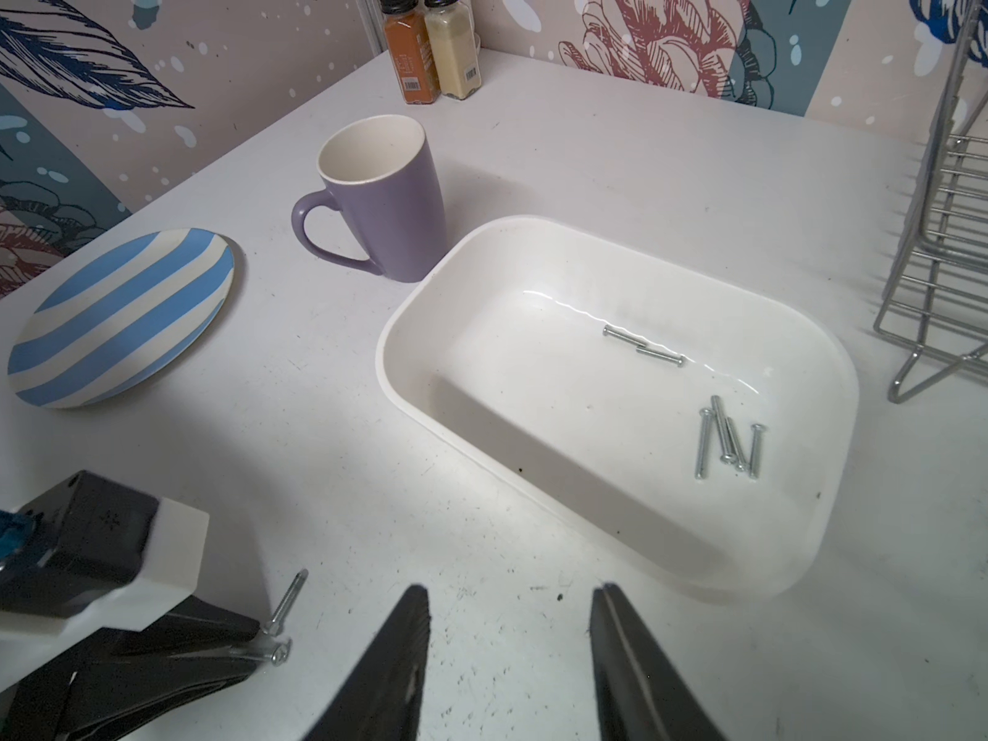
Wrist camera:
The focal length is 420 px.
Operator: What's the horizontal offset of the screw seen at (759, 428) from the tool tip in this view? A rough figure will do. Say it as you would aloud.
Robot: right by sixteen centimetres
Operator: What's the along-axis gap between the gripper tips and the screw seen at (759, 428)? A rough figure will do. Say it as you would aloud.
Robot: fifteen centimetres
